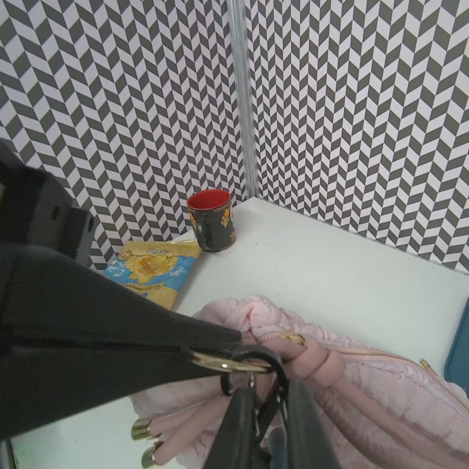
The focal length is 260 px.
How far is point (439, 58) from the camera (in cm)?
40.9
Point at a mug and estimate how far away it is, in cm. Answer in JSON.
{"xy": [212, 222], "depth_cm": 56.9}
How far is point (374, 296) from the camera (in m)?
0.486
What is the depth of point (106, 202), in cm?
56.7
